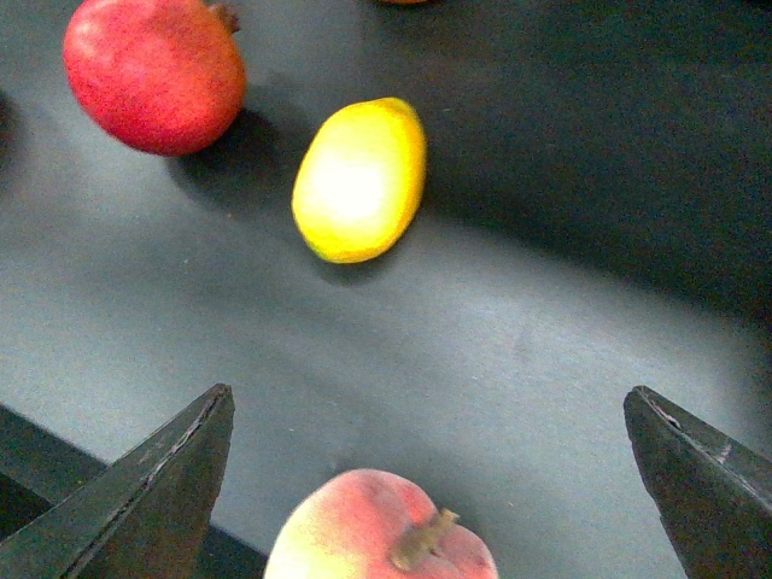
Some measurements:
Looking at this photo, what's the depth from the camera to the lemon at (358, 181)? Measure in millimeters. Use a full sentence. The lemon at (358, 181) has a depth from the camera of 202 mm.
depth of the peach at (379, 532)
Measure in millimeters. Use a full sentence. Measured from the camera, the peach at (379, 532) is 154 mm away.
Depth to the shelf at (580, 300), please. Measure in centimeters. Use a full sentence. Relative to the camera, the shelf at (580, 300) sits at a depth of 21.8 cm.
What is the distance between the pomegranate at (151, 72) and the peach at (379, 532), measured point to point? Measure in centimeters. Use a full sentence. The direct distance between the pomegranate at (151, 72) and the peach at (379, 532) works out to 21.0 cm.
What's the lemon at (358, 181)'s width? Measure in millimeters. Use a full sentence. The span of the lemon at (358, 181) from edge to edge is 58 mm.
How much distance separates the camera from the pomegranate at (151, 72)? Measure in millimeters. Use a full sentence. Measured from the camera, the pomegranate at (151, 72) is 210 mm away.
